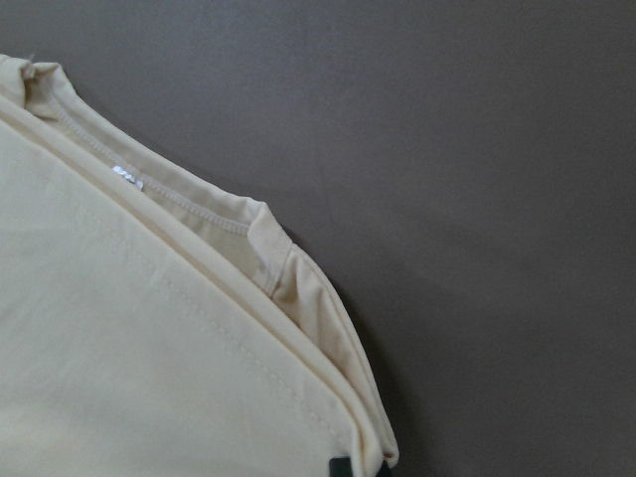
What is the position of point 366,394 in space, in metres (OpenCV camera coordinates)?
(0.017, 0.057, 0.167)

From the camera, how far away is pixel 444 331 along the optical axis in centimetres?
18.4

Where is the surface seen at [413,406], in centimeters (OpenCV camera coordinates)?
(3.8, 6.8, 18.5)

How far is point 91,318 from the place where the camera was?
0.217m

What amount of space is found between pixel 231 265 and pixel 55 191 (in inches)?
3.98

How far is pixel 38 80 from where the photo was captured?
0.801 feet

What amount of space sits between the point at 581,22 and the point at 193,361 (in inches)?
8.24

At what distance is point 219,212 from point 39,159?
3.87 inches

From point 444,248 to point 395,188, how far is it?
33 millimetres

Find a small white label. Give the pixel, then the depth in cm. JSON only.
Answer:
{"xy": [129, 180], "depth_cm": 22.4}

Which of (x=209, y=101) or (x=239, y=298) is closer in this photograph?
(x=239, y=298)

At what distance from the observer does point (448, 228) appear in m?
0.187

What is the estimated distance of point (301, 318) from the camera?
7.37 inches

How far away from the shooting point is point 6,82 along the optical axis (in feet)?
0.795

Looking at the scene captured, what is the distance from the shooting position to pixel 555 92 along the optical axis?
0.594 feet

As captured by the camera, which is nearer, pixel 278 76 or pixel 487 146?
pixel 487 146

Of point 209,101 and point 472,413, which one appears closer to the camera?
point 472,413

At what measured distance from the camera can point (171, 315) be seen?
202 millimetres
